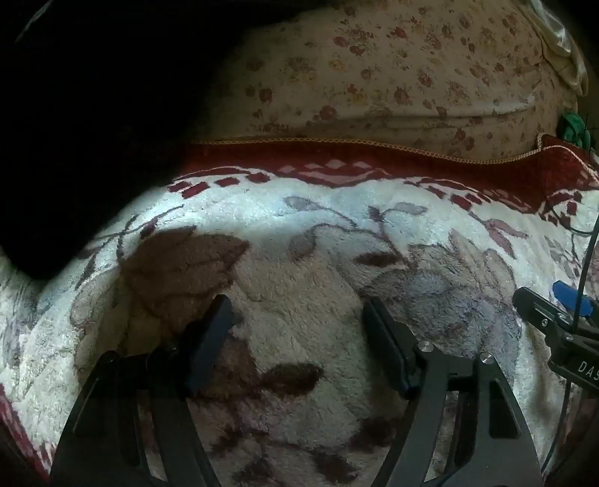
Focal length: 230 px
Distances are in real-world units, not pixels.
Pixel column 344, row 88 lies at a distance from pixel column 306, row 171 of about 16 cm.
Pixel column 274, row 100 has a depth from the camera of 28 cm.
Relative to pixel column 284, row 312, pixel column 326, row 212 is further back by 6 cm.
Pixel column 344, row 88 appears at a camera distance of 26 cm.
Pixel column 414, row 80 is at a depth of 25 cm.
